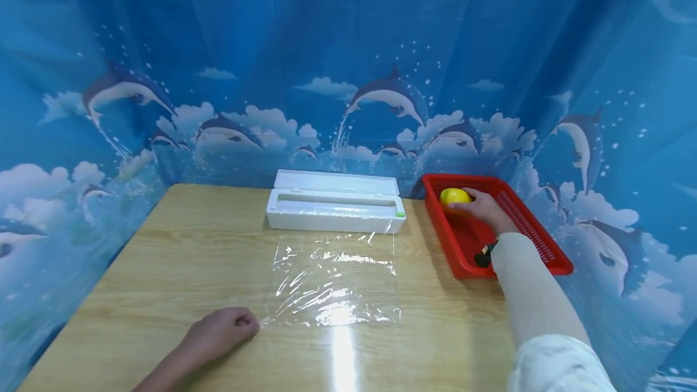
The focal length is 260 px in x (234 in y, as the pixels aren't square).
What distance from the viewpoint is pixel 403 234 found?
0.71 metres

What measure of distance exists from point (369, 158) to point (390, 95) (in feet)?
0.60

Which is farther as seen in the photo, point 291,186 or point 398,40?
point 291,186

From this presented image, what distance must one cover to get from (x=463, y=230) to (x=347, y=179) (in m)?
0.38

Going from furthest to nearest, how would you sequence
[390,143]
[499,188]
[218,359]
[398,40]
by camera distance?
1. [499,188]
2. [390,143]
3. [398,40]
4. [218,359]

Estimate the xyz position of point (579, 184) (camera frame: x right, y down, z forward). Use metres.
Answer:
(0.469, -0.027, 0.526)

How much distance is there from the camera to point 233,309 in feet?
1.47

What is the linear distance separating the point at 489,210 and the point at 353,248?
335 millimetres

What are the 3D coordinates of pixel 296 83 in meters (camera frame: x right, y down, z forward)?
(-0.111, -0.266, 0.550)

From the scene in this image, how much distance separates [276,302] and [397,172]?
0.48 m

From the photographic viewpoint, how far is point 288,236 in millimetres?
646

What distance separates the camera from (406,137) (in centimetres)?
65.6

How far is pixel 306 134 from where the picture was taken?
2.111 ft

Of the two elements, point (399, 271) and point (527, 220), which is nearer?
point (399, 271)

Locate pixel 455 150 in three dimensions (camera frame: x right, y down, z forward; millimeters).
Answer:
(293, -140, 712)

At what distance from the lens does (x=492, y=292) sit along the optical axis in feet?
1.97

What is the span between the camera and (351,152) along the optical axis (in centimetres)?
68.1

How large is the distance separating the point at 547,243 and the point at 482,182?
236 millimetres

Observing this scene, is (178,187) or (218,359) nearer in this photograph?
(218,359)

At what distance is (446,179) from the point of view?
74.3cm

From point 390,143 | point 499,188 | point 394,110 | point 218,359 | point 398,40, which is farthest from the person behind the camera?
point 499,188

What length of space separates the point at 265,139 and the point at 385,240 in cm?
41.6

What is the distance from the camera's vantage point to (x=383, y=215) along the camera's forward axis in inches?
25.63
